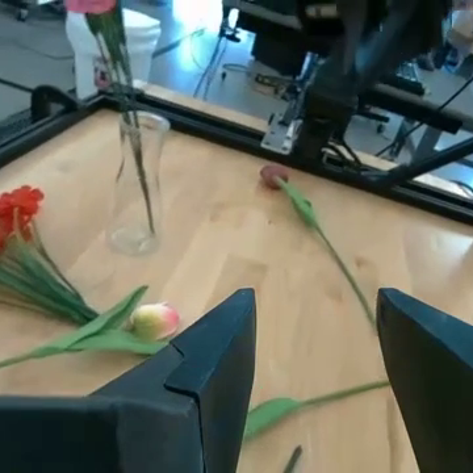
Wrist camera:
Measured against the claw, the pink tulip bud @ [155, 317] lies left.
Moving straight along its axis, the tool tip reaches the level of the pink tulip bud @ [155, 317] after 222 millimeters.
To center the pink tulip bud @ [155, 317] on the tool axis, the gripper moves 114 millimeters to the left and 130 millimeters down.
